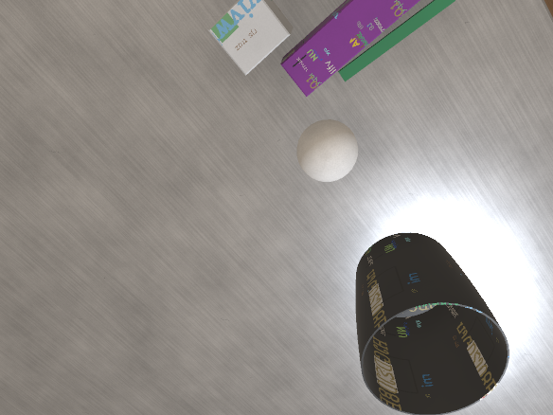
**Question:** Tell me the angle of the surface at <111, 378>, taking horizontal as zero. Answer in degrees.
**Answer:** Approximately 0°

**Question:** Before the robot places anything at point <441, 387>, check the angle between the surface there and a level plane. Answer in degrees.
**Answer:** Approximately 89°

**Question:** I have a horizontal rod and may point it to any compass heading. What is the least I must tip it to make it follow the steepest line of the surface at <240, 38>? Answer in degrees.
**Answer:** Approximately 0°

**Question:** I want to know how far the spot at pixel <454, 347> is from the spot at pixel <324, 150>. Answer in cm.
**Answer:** Approximately 18 centimetres

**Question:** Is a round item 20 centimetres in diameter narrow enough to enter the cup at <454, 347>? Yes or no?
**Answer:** No

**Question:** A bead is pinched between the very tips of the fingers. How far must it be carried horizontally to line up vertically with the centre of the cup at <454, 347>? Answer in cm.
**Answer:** Approximately 13 centimetres

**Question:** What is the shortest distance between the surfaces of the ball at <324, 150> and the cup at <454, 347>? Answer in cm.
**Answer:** Approximately 7 centimetres

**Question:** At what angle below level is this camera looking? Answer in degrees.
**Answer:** Approximately 67°

